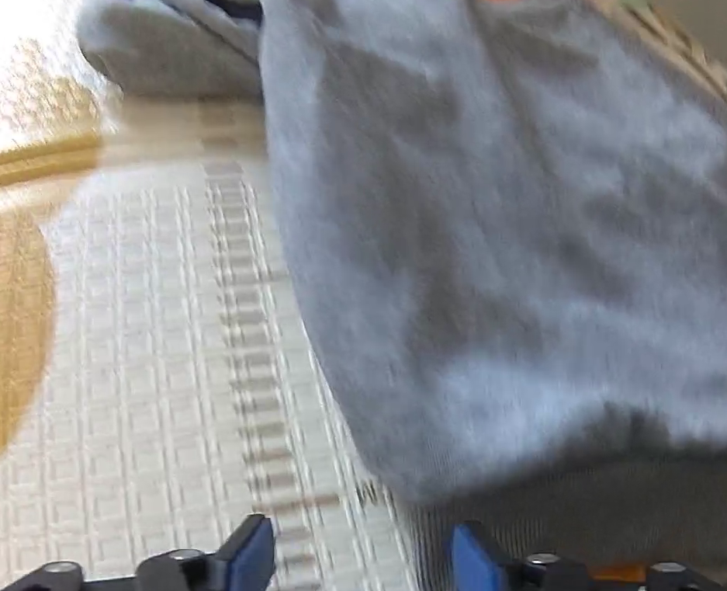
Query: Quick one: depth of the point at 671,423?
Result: 23.1cm
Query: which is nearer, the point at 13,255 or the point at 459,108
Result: The point at 13,255
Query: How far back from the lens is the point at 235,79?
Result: 31.4cm
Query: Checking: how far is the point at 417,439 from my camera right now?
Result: 18.8cm
